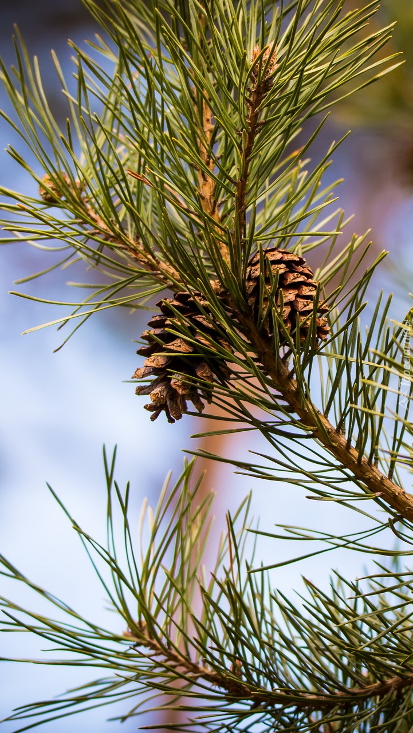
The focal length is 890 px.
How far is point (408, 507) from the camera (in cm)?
29.6
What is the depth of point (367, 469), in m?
0.300
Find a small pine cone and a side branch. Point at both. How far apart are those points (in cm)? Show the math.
Small pine cone: at (179, 357), depth ≈ 29.9 cm
Side branch: at (208, 180), depth ≈ 33.6 cm
Gap across the image ≈ 6.8 cm
Depth gap = 33.6 - 29.9 = 3.7 cm
Total distance = sqrt(gap across the image^2 + depth gap^2) = sqrt(6.8^2 + 3.7^2) = 7.7 cm
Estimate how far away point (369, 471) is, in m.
0.300
